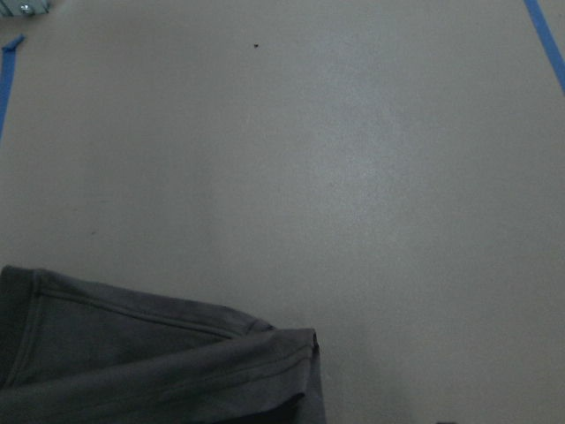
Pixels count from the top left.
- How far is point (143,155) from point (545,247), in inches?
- About 10.2 inches, straight-line.
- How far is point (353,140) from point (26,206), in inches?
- About 8.6 inches, straight-line.
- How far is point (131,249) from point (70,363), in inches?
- About 2.8 inches, straight-line.
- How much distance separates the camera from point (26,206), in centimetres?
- About 26.3 centimetres from the camera.
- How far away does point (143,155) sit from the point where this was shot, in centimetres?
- Estimated at 27.5 centimetres.
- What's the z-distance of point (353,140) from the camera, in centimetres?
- I'd estimate 27.6 centimetres.
